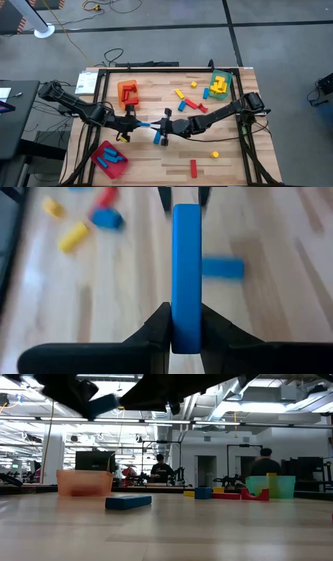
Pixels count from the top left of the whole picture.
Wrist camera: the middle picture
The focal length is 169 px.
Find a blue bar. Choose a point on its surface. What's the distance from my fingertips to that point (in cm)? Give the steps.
Where the fingertips would meet: pixel (183, 311), depth ≈ 11.0 cm
Blue bar: pixel (186, 275), depth ≈ 8.4 cm
Forward = object depth - fingertip depth = 8.4 - 11.0 = -2.6 cm
Right of the fingertips ≈ -0.1 cm
Down from the fingertips ≈ -2.2 cm
Distance = √(forward² + right² + down²) = √((-2.6)² + (-0.1)² + (-2.2)²) = 3.4 cm
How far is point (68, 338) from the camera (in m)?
0.306
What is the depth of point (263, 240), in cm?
26.8
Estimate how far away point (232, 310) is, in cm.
24.7
